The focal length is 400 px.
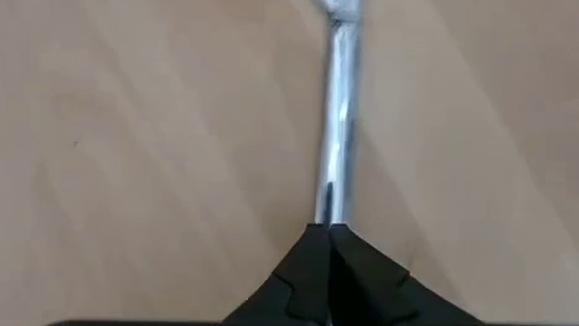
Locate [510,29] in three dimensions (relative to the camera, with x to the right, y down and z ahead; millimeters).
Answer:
(79, -48, 143)

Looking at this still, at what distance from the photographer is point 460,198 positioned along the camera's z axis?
5.28 inches

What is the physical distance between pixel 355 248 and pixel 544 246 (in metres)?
0.085

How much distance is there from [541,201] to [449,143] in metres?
0.036

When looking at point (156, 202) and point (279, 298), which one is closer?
point (279, 298)

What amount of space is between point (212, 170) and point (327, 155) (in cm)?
3.9

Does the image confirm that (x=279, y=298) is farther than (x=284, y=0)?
No

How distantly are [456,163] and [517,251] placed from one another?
0.035 metres

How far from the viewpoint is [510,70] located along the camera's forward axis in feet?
0.463

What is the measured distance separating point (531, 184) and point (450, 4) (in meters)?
0.069

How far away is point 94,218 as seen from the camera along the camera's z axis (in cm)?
13.2

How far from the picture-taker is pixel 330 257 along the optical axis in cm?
8.4

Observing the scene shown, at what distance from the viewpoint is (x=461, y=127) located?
0.138 m

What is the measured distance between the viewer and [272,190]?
134 millimetres

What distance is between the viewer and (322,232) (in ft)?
0.322

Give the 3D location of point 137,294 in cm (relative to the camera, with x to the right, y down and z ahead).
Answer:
(-4.9, 4.2, 12.8)

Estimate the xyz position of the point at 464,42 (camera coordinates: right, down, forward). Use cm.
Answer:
(6.2, -4.3, 14.2)

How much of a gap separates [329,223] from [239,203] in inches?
1.18

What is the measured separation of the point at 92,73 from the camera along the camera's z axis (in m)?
0.139

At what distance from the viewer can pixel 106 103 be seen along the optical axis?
0.451 ft
